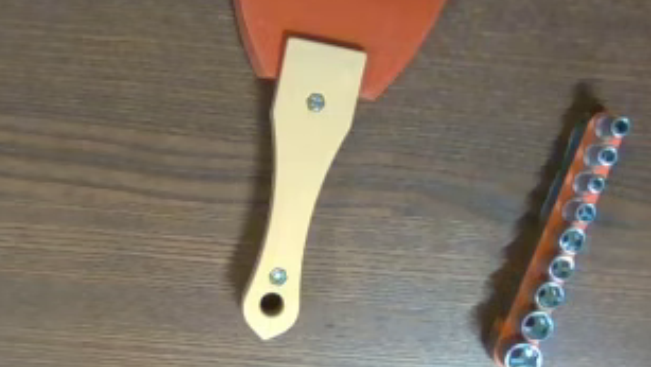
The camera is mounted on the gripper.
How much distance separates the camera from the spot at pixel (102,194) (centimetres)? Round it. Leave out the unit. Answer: 30
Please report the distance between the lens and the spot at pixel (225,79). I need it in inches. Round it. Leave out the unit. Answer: 12
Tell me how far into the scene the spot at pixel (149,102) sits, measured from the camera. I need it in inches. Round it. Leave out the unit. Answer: 12
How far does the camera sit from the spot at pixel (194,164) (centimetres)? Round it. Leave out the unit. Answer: 31
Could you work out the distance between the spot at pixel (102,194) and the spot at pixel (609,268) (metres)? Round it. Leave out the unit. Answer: 0.24
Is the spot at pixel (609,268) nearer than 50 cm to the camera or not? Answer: yes
